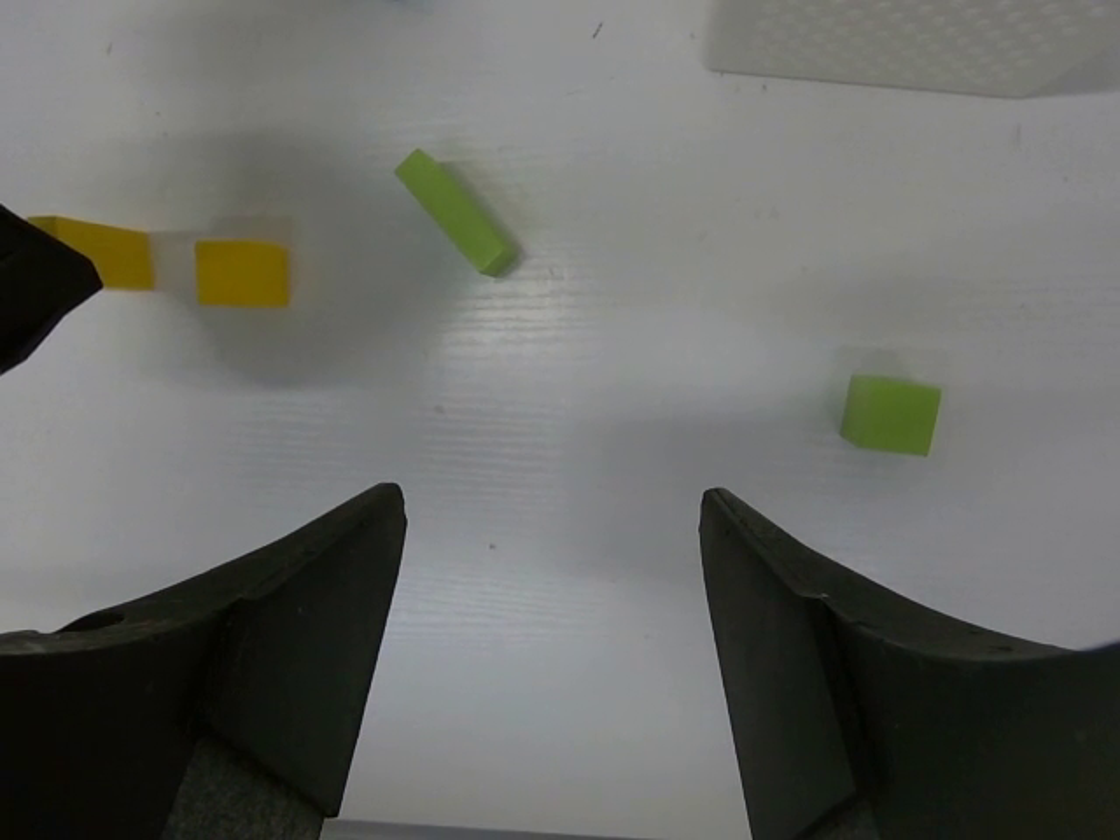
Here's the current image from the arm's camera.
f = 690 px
### Suppose the camera sits at the origin with axes x right, y down, z forward. Where, in centimeters, is the lime-green bar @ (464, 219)?
(-4.1, -7.2, 25.2)

